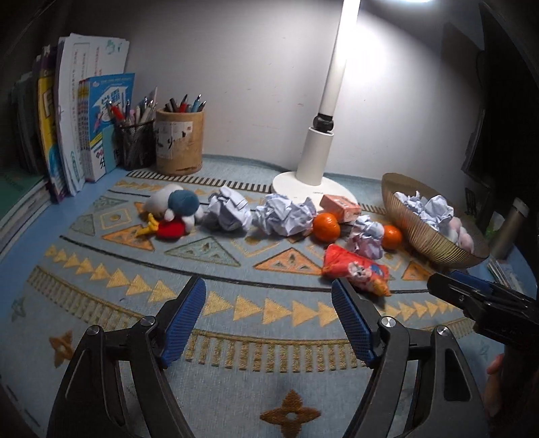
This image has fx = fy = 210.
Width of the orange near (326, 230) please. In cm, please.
3.5
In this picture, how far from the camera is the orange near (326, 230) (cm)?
25.2
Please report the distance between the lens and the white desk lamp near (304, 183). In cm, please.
37.0
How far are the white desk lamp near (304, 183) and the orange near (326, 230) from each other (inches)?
5.7
